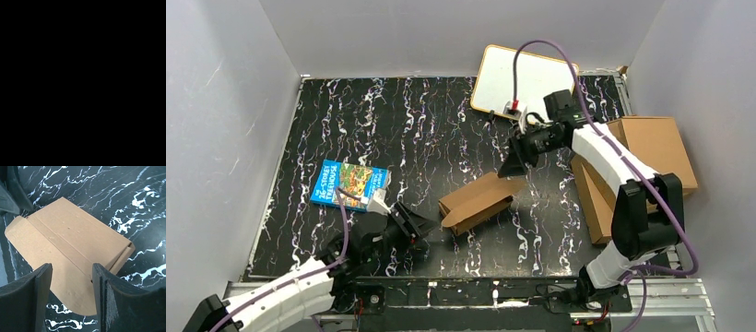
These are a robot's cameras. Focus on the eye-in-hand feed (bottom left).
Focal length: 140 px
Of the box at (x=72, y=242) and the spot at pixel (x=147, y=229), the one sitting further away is the spot at pixel (x=147, y=229).
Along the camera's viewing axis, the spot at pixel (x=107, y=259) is 20 centimetres out.
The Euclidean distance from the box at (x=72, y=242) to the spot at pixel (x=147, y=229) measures 14 centimetres.
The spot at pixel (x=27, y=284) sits 8 centimetres from the camera.
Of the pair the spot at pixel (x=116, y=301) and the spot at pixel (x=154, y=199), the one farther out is the spot at pixel (x=154, y=199).
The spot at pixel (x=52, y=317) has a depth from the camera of 34 centimetres.
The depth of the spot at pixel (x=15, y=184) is 32 centimetres.
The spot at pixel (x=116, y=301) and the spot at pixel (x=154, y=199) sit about 25 centimetres from each other.
